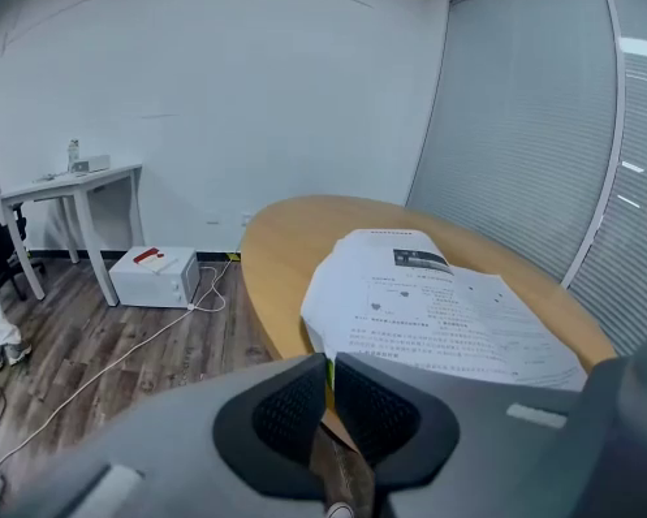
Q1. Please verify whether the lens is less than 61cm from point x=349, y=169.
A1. no

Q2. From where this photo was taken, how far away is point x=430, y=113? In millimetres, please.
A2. Somewhere near 1085mm.

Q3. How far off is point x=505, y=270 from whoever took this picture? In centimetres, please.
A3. Approximately 40.9cm.

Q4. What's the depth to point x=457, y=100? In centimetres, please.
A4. Close to 87.8cm.

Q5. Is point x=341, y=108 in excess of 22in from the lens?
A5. yes

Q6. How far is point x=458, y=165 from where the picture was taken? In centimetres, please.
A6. Around 95.3cm.

